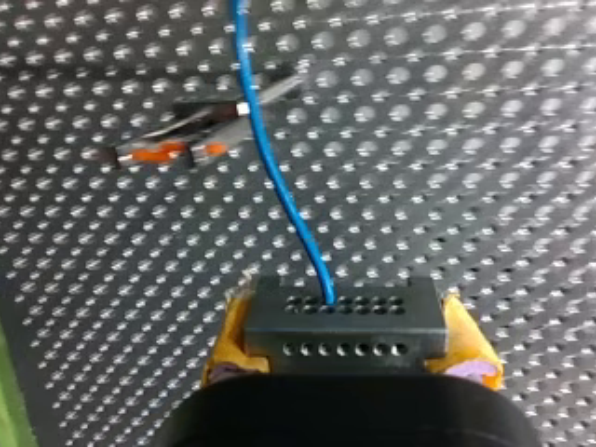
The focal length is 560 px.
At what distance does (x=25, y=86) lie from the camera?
366 mm

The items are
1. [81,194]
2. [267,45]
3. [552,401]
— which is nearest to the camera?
[267,45]

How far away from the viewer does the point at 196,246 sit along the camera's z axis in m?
0.380

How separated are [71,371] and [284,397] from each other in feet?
1.392

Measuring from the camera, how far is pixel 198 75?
33.4 cm

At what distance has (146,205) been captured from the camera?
37.7 cm

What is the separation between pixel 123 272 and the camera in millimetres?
403

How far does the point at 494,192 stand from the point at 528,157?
27 millimetres

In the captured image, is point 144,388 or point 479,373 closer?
point 479,373

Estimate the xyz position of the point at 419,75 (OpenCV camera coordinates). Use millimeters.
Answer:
(66, -80, 302)

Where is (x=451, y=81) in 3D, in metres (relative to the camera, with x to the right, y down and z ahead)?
(0.083, -0.077, 0.299)

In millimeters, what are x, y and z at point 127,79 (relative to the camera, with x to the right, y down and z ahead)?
(-101, -86, 346)

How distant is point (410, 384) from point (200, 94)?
28.6cm

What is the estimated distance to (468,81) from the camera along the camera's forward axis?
297mm

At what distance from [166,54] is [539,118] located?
212 mm

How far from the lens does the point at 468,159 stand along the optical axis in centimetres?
31.2

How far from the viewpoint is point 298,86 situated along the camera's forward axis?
0.320m

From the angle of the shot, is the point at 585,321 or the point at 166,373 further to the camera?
the point at 166,373

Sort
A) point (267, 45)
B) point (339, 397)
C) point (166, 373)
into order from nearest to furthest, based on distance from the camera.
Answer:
point (339, 397)
point (267, 45)
point (166, 373)

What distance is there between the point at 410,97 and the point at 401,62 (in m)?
0.019

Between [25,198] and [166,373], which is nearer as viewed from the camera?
[25,198]

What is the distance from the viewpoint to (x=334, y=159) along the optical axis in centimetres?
33.2

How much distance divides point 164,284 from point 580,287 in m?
0.271
